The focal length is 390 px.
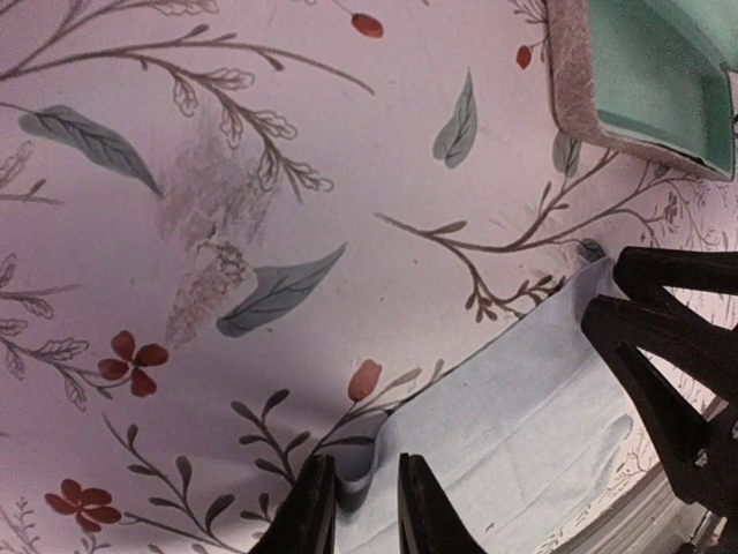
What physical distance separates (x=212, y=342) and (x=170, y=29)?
66 mm

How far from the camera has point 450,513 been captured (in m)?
0.07

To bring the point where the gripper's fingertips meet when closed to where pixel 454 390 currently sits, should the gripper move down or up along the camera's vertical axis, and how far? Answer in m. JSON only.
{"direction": "up", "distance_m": 0.018}

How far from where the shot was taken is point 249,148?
7.4 cm

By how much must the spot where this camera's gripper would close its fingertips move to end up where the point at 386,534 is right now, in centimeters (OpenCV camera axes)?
(0.7, 3.4, 1.5)

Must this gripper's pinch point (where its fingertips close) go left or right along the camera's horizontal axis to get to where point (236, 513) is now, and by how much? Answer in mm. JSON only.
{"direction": "left", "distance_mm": 34}

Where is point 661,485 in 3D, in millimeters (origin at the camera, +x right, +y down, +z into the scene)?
(254, 183, 237)

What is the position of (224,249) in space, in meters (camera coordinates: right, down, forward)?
(-0.028, -0.004, 0.076)

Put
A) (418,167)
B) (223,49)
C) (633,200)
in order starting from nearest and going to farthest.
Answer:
(223,49) < (418,167) < (633,200)

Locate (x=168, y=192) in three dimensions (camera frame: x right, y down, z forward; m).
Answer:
(-0.038, -0.015, 0.069)

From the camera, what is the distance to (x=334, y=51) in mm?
77

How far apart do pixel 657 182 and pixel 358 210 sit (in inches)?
5.59

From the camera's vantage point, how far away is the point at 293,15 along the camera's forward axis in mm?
71

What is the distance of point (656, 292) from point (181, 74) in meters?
0.16

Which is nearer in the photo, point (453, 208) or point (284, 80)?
point (284, 80)

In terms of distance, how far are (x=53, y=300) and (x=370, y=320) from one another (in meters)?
0.07

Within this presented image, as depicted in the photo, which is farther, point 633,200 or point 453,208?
point 633,200

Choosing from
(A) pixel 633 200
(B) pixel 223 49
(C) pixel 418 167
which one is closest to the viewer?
(B) pixel 223 49

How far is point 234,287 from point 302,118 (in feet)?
0.12

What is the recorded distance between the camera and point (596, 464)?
6.21 inches

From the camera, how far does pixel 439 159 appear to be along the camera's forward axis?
9.2cm

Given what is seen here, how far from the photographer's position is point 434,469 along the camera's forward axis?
4.35 inches

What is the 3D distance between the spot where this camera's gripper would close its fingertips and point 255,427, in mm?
31

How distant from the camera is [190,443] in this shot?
7.9 centimetres

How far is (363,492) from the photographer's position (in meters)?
0.10

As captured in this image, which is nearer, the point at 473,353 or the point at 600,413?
the point at 473,353

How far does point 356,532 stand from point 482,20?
154mm
